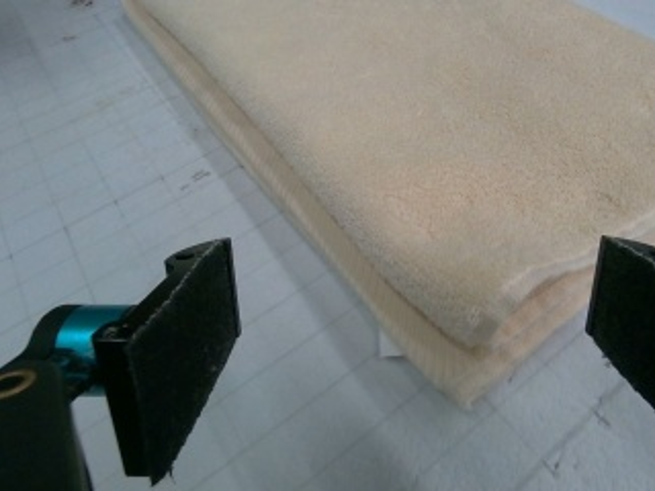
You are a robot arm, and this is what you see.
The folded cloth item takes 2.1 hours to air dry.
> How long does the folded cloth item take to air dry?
It takes 2.1 hours to air dry.
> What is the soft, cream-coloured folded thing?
A towel
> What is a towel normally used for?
It is used for drying things, such as skin or hands.
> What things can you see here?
A folded towel, gripper fingers, and a white surface with grid lines
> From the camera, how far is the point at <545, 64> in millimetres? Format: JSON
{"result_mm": 195}
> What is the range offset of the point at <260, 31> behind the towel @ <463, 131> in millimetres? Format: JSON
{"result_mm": 58}
